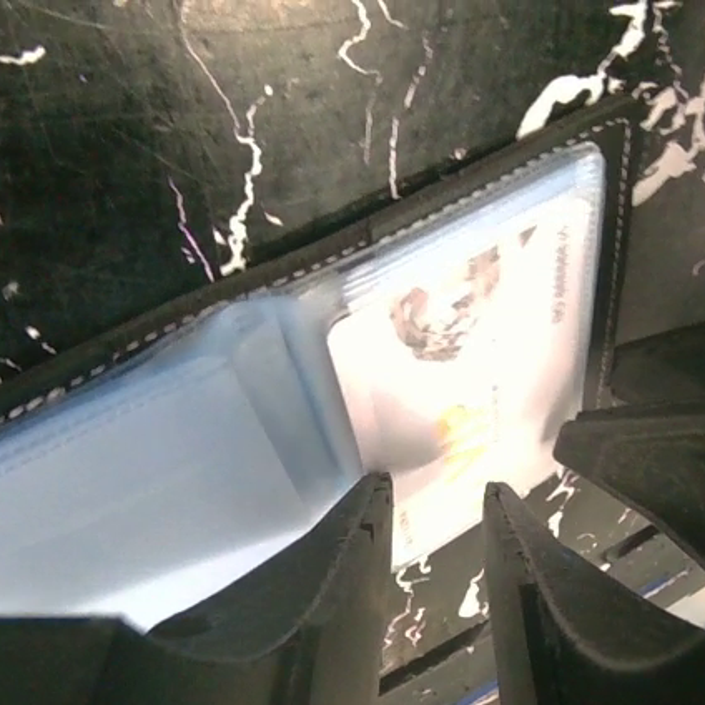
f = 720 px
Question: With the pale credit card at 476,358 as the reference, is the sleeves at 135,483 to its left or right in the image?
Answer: left

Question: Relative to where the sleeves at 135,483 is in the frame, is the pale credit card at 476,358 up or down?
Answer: up

